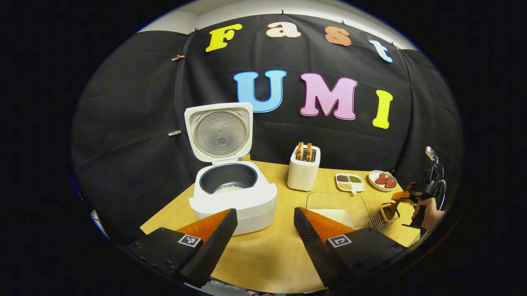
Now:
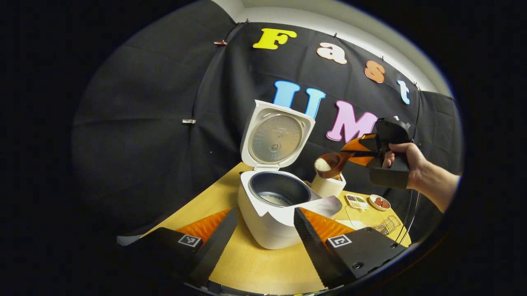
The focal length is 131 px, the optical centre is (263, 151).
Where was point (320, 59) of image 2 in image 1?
[271, 40]
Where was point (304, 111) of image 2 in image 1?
[268, 94]
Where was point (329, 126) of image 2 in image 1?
[301, 102]
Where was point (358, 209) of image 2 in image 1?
[349, 192]
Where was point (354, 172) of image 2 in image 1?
[347, 145]
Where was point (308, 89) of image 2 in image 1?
[266, 73]
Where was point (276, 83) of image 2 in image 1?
[235, 76]
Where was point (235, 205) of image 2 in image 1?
hidden
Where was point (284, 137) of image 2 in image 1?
[226, 130]
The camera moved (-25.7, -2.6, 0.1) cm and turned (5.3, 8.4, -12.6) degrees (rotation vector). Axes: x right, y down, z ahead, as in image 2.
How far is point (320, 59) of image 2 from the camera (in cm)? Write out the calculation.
In image 1: (271, 40)
Lens distortion: too large to triangulate
Depth ≈ 63.9 cm
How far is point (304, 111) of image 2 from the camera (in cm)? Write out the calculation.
In image 1: (268, 94)
Lens distortion: too large to triangulate
Depth ≈ 76.0 cm
